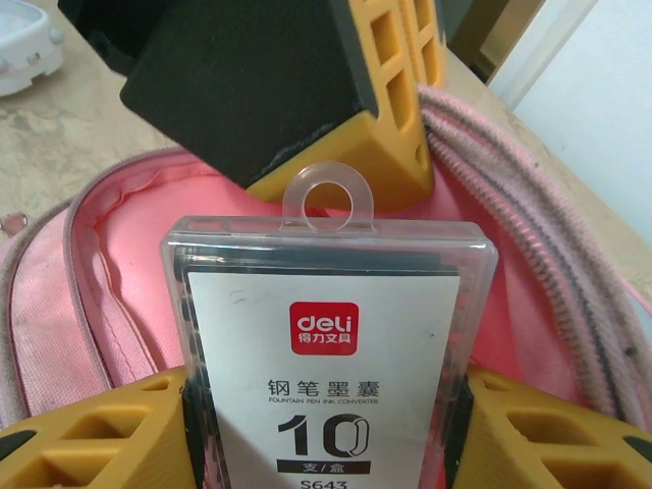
Question: farther from camera: the spot at (585, 194) or the spot at (188, 324)? Reply in plain English.
Answer: That would be the spot at (585, 194).

Question: How far is the spot at (591, 352) from me, looking through this camera in centimeters? Round it. Reply in plain English.
Answer: Approximately 7 centimeters.

Question: Find the distance between the spot at (537, 47) and the camera. Use centimeters. Round it. Reply in plain English.
Answer: 55 centimeters, roughly.

Question: The spot at (507, 227) — depth in centimeters? Round it. Reply in plain English.
Answer: Roughly 8 centimeters.

